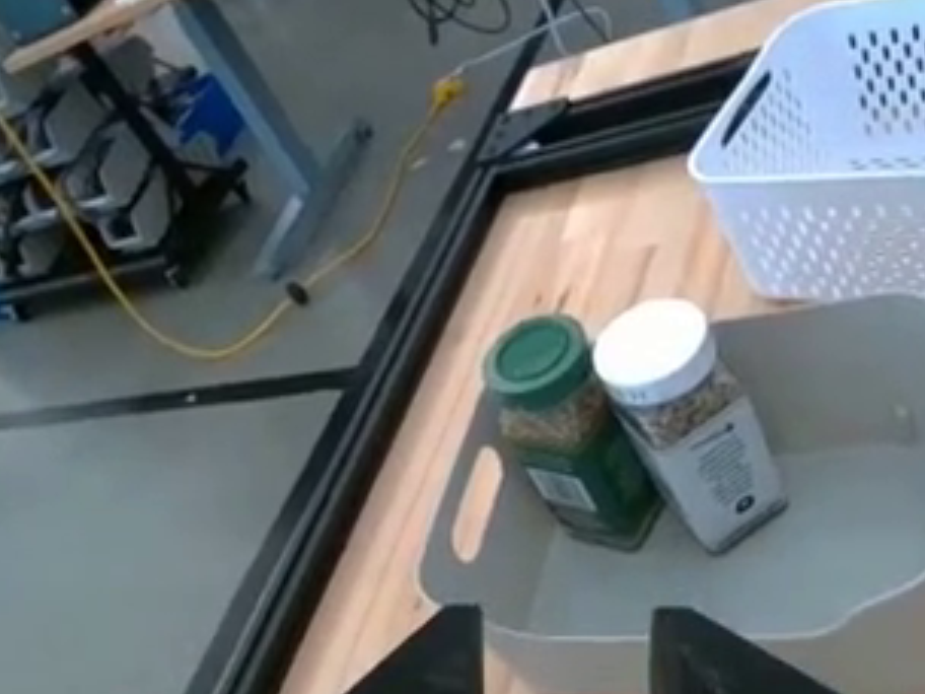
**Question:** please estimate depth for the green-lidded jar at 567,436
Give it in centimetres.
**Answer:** approximately 39.5 cm

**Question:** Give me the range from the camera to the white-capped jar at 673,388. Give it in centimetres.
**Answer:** approximately 36.0 cm

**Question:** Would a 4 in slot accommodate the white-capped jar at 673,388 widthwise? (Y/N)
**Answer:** Y

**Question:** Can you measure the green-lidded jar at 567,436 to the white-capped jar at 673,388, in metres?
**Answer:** approximately 0.052 m

